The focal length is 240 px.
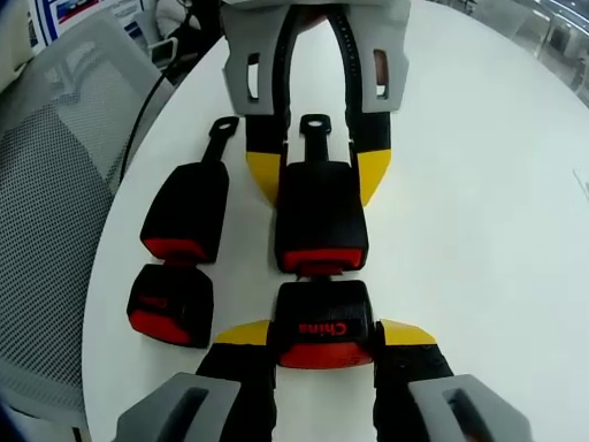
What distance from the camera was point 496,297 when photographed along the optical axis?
12.6 cm

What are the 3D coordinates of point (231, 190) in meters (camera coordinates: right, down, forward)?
(-0.050, -0.024, 0.189)

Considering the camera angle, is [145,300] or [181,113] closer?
[145,300]

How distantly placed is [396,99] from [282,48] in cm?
6.7

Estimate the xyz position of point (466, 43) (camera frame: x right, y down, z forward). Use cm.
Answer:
(38.7, -41.7, 34.0)

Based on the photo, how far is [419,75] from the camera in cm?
27.4

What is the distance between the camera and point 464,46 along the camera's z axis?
13.00 inches

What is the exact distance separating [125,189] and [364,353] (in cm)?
25.0

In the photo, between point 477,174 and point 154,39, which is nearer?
point 477,174

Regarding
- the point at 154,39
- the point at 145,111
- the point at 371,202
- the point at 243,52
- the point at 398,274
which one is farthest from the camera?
the point at 154,39

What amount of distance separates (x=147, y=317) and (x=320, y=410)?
4.31 inches

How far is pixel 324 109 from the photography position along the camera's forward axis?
0.234m

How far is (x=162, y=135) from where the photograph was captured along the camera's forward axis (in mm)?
242

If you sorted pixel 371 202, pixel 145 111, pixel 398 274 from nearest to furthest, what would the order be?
pixel 398 274, pixel 371 202, pixel 145 111

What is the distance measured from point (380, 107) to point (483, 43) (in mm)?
635

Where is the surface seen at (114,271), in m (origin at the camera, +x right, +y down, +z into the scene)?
(-0.151, 0.041, 0.159)

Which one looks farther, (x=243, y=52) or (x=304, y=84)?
(x=304, y=84)

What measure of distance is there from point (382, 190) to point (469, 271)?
93mm

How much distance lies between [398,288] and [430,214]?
6.7cm

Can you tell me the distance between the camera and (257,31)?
0.296 ft

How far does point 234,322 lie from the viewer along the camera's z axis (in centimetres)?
13.7

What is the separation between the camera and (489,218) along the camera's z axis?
0.160 metres

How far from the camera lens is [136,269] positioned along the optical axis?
0.159 metres
